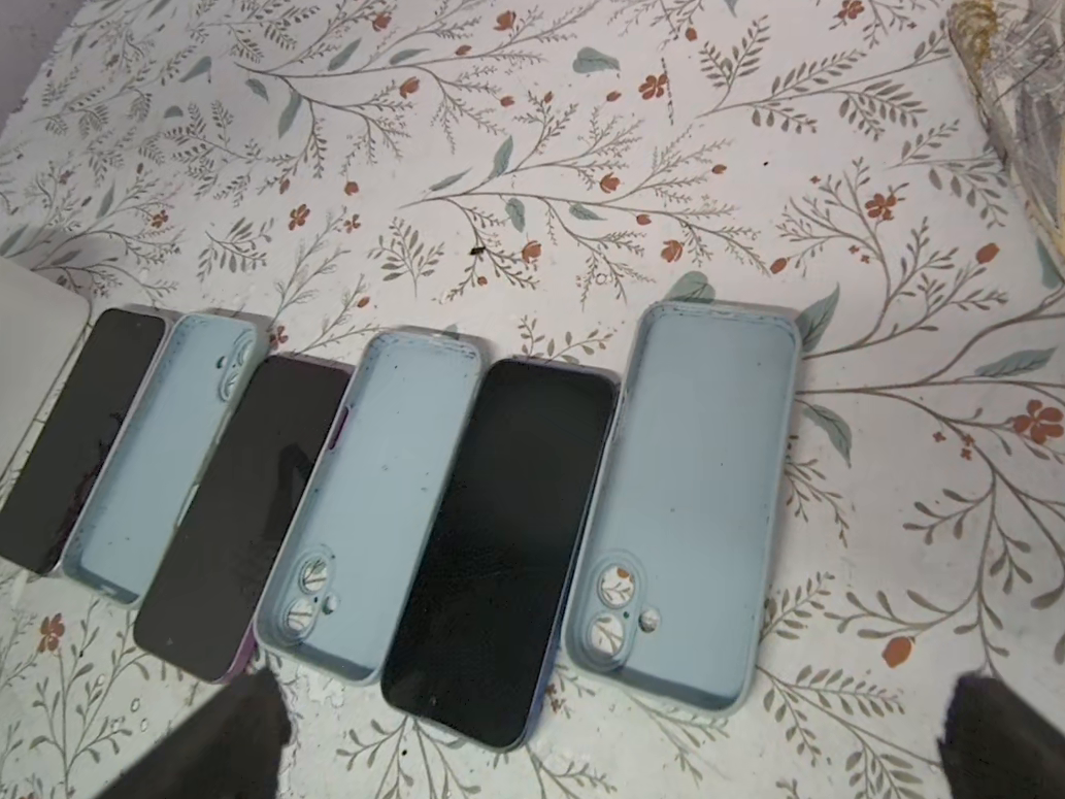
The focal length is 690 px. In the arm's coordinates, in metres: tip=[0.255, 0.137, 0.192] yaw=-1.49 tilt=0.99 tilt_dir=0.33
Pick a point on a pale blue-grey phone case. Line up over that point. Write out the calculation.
Pale blue-grey phone case: at (148, 479)
Spot straight below the gripper: (798, 721)
Offset right in the picture ≈ -0.349 m
Offset up in the picture ≈ 0.109 m
Picture right, in the arm's axes = (cos(yaw), sin(yaw)) = (cos(-1.49), sin(-1.49)) = (0.081, -0.997)
Picture up, in the arm's axes = (-sin(yaw), cos(yaw)) = (0.997, 0.081)
Move = offset right × picture right + offset up × picture up = -0.349 × (0.081, -0.997) + 0.109 × (0.997, 0.081) = (0.080, 0.357) m
Goal = tip + move = (0.255, 0.137) + (0.080, 0.357) = (0.335, 0.494) m
Length of the move = √(0.080² + 0.357²) = 0.366 m
Already lined up (within 0.02 m)? 0.366 ≥ 0.02, so no
